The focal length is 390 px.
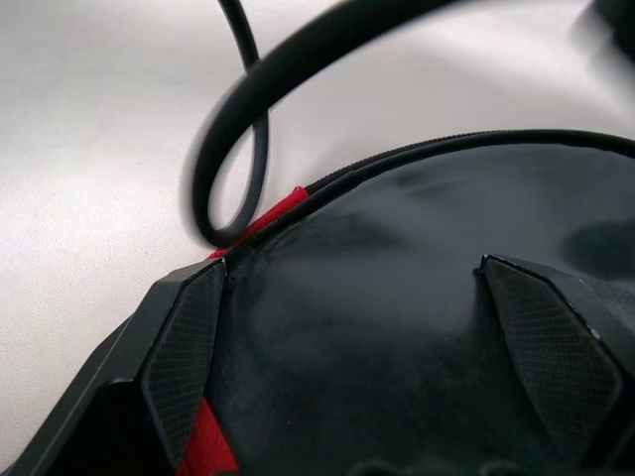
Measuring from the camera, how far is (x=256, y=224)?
0.105 m

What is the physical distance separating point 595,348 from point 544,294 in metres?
0.015

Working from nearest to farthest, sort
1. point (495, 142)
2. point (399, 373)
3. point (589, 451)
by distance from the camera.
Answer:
point (589, 451) → point (399, 373) → point (495, 142)

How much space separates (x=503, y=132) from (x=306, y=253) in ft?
0.247

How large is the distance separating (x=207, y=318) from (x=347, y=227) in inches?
1.74

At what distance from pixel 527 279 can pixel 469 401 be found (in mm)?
30

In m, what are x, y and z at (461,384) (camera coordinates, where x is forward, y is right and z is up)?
(0.088, 0.034, -0.033)

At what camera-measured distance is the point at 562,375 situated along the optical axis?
0.069 meters

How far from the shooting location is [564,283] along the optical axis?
0.074 metres

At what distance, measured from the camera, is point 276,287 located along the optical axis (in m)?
0.099

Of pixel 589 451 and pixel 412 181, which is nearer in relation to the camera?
pixel 589 451

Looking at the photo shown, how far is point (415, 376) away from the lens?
0.292 feet

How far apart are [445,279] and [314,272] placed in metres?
0.035

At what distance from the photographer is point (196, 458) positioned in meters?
0.075

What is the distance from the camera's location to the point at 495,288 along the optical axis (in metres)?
0.095

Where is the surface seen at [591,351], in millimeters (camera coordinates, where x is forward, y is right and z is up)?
(62, 45, -18)

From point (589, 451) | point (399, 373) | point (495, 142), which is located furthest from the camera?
point (495, 142)

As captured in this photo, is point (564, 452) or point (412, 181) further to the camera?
point (412, 181)

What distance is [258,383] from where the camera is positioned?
8.7cm

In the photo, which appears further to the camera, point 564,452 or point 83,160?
point 83,160

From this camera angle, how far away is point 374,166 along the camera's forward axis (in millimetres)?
113

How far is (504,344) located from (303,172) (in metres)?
0.078

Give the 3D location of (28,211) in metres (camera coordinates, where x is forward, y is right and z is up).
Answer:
(0.124, -0.091, 0.008)
